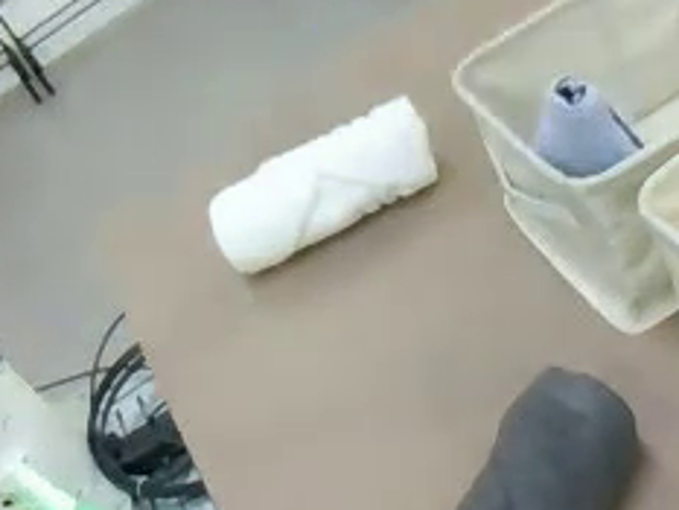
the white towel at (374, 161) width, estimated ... 8.4cm
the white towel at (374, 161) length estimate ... 21.4cm
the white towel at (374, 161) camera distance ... 92.7cm
